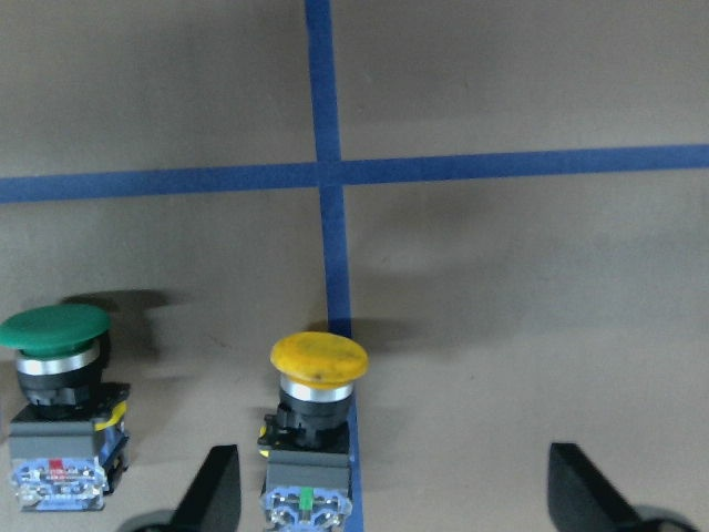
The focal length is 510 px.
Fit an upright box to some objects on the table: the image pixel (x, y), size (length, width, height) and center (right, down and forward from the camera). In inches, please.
yellow push button: [314, 359]; [1.4, 0.6, 1.4]; [-0.5, 1.4, 8.1] in

